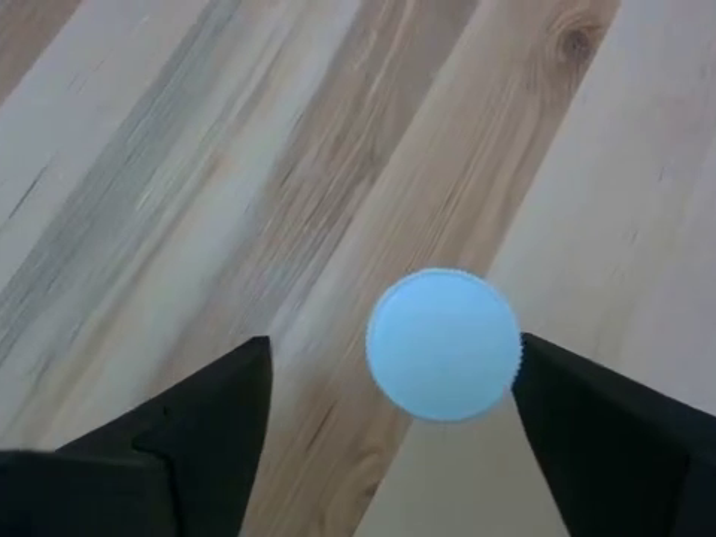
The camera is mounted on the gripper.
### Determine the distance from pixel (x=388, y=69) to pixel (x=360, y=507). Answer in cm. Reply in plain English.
It's about 13.9 centimeters.

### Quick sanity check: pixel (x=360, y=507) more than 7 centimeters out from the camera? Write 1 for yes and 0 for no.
1

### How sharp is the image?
Slightly soft and blurry

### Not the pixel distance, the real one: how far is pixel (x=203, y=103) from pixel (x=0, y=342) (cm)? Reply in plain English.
Roughly 10.1 centimeters.

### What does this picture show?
A round, light blue object, possibly a bottle cap, sits on a wood-grain surface between the two dark fingers of a gripper.

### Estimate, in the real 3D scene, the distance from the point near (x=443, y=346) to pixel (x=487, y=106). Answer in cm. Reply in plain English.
I'd say 10.7 centimeters.

